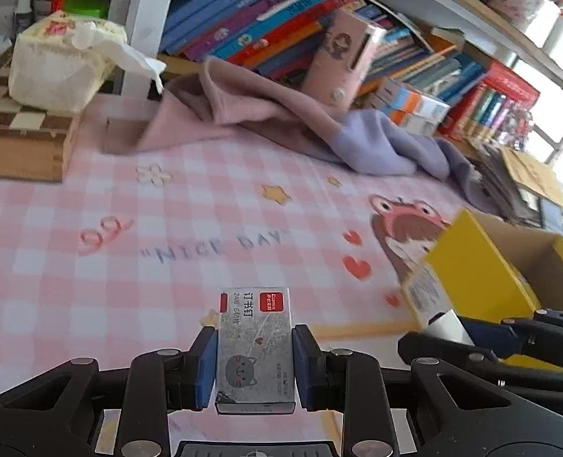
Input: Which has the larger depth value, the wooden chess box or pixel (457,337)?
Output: the wooden chess box
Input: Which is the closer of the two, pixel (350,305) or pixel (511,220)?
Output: pixel (350,305)
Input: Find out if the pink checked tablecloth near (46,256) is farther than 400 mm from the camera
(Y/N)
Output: N
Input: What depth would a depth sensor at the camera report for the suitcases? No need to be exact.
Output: I can't spot any suitcases.
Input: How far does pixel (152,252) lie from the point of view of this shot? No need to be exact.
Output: about 320 mm
